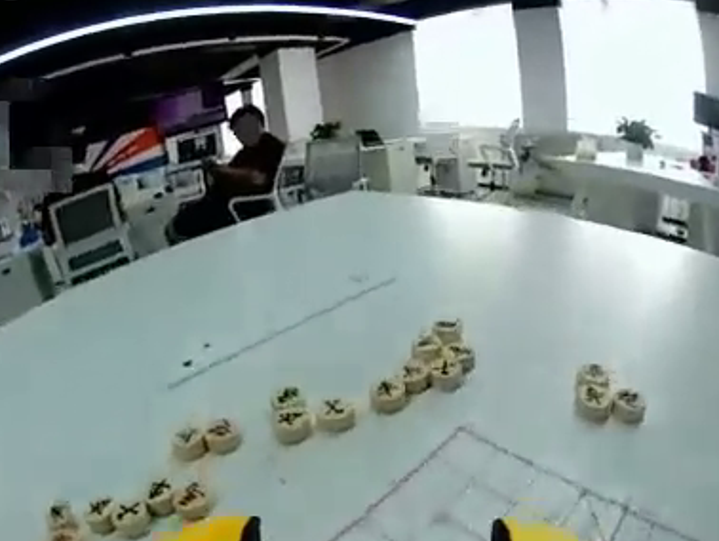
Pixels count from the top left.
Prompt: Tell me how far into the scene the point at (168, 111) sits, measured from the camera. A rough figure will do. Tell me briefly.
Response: Around 2.7 metres.

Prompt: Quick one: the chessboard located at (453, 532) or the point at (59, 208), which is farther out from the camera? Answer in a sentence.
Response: The point at (59, 208) is the farther one.

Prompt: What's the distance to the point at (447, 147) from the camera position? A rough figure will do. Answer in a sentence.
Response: Its depth is about 4.5 metres.

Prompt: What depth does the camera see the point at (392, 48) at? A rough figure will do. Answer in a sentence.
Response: The camera is 5.2 metres from the point at (392, 48).

